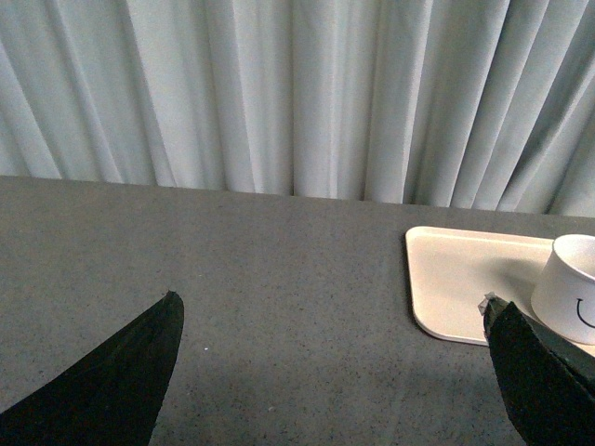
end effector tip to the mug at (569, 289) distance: 0.358 m.
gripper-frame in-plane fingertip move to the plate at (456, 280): Right 0.197 m and down 0.227 m.
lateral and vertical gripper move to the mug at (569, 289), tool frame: Right 0.253 m and down 0.158 m.
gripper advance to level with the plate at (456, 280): 0.302 m.
